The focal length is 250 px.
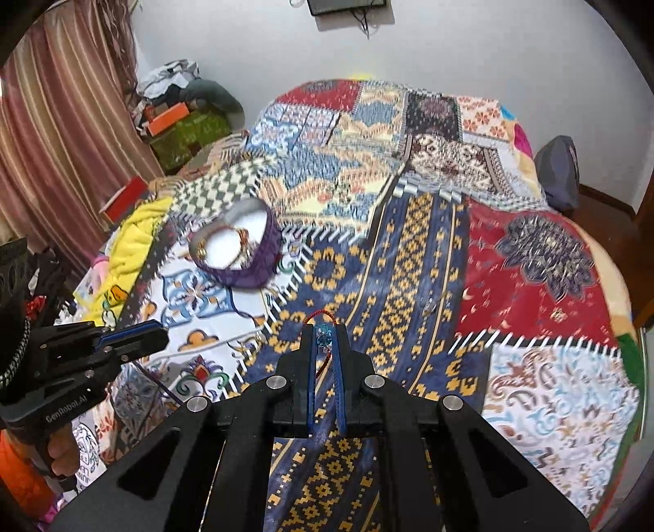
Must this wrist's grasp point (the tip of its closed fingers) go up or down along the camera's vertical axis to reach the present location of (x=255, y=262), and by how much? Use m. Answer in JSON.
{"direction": "up", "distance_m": 0.044}

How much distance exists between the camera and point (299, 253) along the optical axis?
10.18 inches

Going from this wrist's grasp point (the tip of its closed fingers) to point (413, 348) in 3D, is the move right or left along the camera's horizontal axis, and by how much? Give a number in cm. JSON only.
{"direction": "right", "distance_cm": 7.2}

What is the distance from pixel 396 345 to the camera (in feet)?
0.605

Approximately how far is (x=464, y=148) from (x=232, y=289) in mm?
546

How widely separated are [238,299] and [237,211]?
0.342ft

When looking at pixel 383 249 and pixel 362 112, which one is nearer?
pixel 383 249

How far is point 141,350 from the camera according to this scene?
0.135m

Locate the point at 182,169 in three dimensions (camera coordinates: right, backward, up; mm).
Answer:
(-695, -1079, 514)

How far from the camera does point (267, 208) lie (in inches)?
10.06

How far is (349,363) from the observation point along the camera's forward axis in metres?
0.089

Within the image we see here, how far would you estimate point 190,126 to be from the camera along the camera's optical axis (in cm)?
128.3

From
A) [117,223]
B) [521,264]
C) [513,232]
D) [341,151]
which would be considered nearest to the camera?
[521,264]

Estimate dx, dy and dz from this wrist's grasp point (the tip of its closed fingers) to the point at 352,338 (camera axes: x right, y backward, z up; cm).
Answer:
(2.5, -6.2, -1.6)

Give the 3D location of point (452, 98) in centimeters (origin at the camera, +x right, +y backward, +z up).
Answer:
(38.8, -53.0, 49.8)

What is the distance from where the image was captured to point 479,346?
0.134 m

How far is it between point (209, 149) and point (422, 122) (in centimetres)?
101.0

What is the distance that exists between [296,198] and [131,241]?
0.456 metres

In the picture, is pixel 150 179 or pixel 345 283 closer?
pixel 345 283

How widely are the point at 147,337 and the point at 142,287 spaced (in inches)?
8.81

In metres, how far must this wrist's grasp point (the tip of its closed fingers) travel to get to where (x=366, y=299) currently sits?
0.098

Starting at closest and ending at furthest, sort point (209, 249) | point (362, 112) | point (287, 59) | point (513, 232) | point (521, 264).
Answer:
point (521, 264) → point (513, 232) → point (209, 249) → point (362, 112) → point (287, 59)

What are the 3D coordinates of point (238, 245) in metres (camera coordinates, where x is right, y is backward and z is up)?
(-0.084, -0.253, 0.026)

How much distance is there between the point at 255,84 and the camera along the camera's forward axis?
1.297 metres

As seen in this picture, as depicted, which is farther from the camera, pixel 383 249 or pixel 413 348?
pixel 383 249

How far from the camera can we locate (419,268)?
214 millimetres

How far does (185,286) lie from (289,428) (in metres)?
0.248
